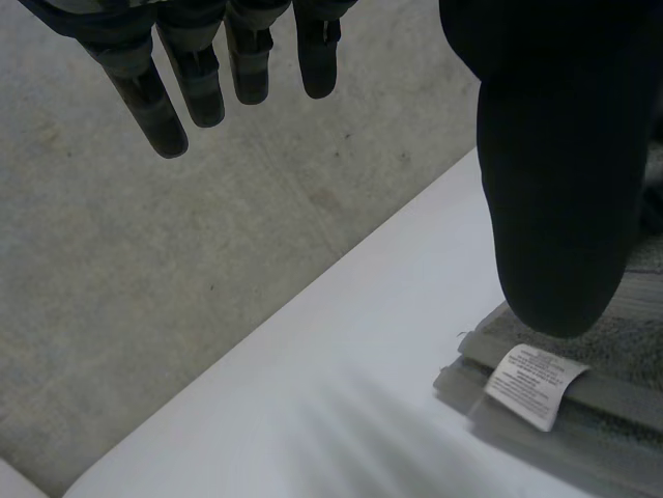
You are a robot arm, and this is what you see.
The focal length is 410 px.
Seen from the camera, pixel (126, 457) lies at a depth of 55.9 cm.
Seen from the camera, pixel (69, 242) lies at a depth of 57.2 cm.
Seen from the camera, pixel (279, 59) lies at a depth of 66.8 cm.
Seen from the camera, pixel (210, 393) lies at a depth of 58.1 cm.
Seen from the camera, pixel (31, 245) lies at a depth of 55.5 cm.
